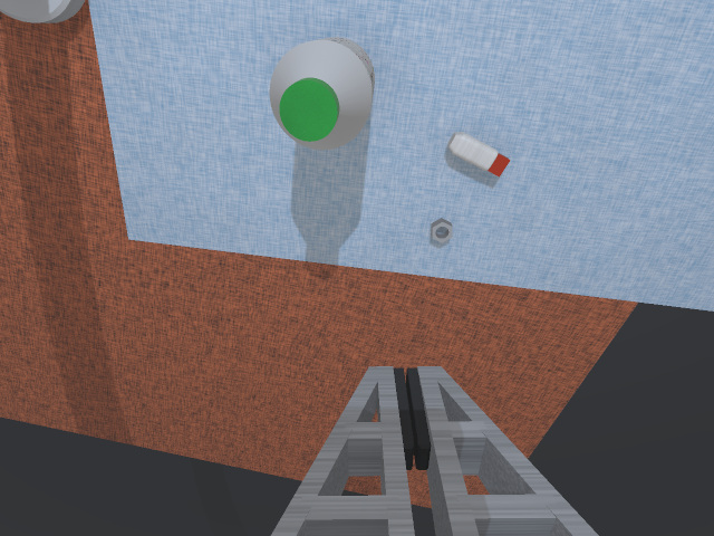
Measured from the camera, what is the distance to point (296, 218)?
1.385ft

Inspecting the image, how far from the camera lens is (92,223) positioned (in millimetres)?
438

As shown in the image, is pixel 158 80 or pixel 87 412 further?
pixel 87 412

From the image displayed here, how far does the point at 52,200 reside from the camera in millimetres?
428

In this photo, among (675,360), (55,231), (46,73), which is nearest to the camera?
(46,73)

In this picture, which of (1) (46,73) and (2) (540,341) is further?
(2) (540,341)

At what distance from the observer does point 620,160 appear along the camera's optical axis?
37.8 centimetres

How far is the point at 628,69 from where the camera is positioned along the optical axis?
0.344 metres

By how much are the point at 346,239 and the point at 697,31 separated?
0.327 metres

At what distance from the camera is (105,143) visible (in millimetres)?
397

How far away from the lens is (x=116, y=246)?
1.474ft

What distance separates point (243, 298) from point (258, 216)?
0.102 metres

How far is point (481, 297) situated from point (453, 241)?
0.244ft

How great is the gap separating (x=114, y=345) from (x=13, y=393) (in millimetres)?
184

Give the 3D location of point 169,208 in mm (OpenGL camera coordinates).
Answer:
(-186, 59, -424)

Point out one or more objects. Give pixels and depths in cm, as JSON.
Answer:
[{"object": "bottle", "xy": [316, 98], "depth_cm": 21.7}, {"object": "nut", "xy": [443, 236], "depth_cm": 41.7}, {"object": "plug", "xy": [478, 153], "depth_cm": 36.5}]

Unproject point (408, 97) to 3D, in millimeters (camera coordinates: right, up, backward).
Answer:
(44, 144, -363)

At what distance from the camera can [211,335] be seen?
0.501 meters
